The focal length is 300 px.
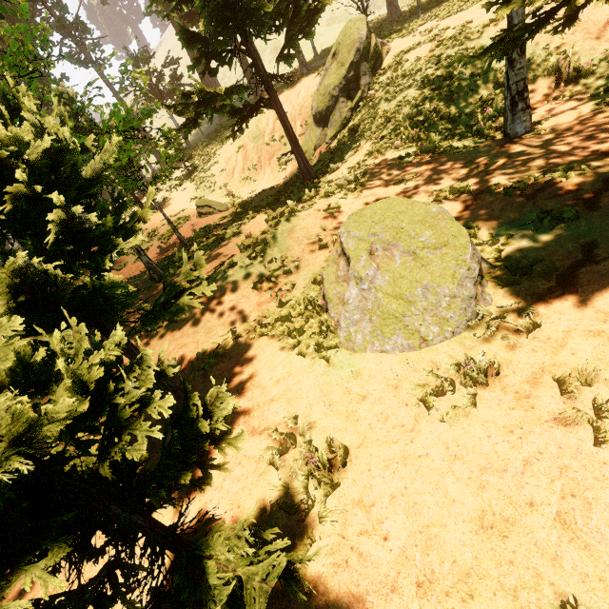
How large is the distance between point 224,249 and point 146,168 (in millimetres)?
3370

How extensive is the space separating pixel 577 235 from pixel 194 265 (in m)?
6.16

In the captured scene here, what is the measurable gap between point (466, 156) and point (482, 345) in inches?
290

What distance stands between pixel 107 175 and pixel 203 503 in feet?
13.3

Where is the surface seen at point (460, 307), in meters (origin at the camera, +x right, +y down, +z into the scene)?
(2.19, 0.05, 4.29)

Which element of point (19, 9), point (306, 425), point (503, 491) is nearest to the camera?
point (503, 491)

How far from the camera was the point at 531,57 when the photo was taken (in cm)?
1050

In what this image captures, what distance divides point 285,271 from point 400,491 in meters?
5.50

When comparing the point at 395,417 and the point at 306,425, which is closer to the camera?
the point at 395,417

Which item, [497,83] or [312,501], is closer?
[312,501]

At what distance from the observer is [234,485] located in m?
3.73

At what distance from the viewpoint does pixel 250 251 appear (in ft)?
27.7

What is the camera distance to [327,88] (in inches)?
624

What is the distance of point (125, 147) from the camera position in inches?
376

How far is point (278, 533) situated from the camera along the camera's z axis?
3104mm

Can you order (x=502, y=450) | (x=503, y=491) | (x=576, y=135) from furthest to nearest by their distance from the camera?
(x=576, y=135) → (x=502, y=450) → (x=503, y=491)

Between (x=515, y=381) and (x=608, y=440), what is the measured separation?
880 mm

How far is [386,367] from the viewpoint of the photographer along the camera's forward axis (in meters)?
4.24

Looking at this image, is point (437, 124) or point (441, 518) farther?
point (437, 124)

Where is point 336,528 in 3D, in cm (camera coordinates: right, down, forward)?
(31, 215, 292)

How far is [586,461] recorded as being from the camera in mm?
2588

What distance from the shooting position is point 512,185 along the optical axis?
21.8 ft

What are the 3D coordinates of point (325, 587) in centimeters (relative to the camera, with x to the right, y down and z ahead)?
(18, 242, 260)
